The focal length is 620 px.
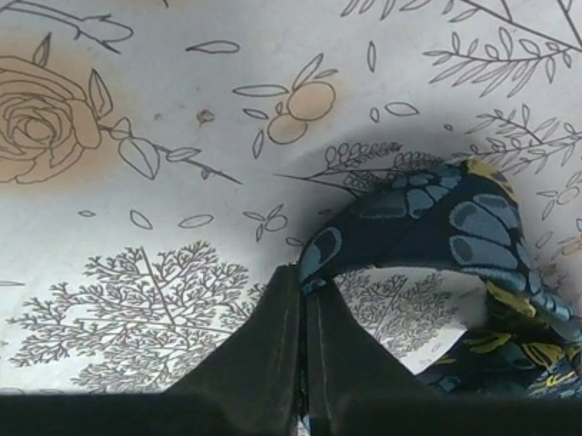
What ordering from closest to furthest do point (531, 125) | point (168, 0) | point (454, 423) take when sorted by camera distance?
1. point (454, 423)
2. point (168, 0)
3. point (531, 125)

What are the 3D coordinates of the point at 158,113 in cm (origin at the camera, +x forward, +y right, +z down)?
(10.8, -2.3, -1.8)

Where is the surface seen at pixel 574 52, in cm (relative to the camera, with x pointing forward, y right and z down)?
(13.2, 6.3, -3.7)

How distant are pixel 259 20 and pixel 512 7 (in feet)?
0.17

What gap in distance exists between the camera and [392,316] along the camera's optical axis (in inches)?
8.32

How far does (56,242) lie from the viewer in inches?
4.93

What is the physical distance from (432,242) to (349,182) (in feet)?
0.08

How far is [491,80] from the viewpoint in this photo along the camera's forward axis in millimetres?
130

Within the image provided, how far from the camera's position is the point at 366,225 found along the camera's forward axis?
5.45 inches

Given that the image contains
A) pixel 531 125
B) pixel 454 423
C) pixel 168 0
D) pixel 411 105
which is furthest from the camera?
pixel 531 125

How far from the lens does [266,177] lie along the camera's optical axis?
131mm

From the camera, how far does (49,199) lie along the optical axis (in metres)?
0.12

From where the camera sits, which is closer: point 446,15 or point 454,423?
point 454,423

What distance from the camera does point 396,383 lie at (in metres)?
0.08

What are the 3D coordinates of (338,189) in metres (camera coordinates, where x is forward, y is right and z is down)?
(0.143, 0.011, -0.007)

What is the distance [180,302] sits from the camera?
0.16 meters

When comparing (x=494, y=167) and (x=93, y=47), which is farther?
(x=494, y=167)

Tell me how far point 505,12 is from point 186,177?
0.231ft

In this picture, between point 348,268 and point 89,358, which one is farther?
point 89,358

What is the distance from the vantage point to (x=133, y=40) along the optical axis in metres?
0.10

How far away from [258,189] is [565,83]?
7.6 centimetres

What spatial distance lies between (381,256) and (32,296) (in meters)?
0.08

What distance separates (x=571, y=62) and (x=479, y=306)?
0.12 meters
